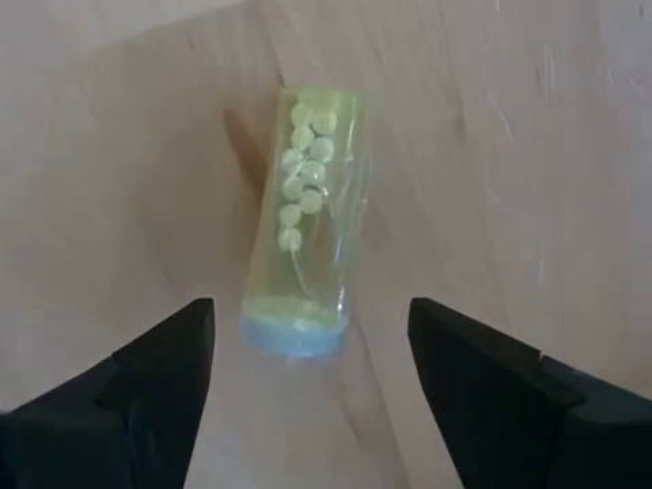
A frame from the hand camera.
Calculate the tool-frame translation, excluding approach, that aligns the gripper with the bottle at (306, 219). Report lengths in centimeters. left 0.4, up 2.1
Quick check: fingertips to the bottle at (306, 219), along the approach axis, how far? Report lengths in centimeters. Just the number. 1.1
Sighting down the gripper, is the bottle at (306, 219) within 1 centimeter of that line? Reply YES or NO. NO
